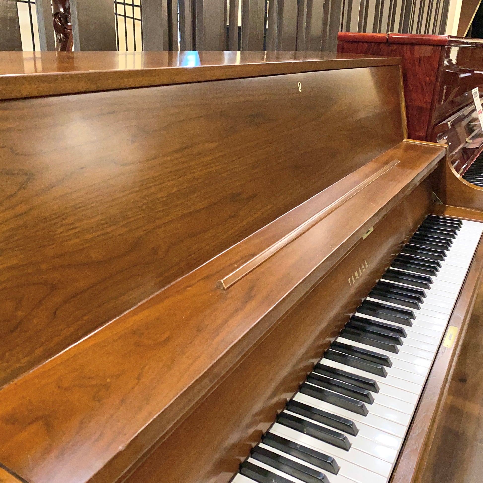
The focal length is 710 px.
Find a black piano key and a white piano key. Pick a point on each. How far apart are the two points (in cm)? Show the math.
Black piano key: at (301, 452), depth ≈ 74.5 cm
White piano key: at (336, 452), depth ≈ 75.8 cm
Difference across the image ≈ 3.9 cm
Depth difference = 75.8 - 74.5 = 1.3 cm
Straight-line distance = √(difference across the image² + depth difference²) = √(3.9² + 1.3²) = 4.1 cm
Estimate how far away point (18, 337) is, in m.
0.594
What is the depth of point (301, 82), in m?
0.981
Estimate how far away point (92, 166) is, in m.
0.651
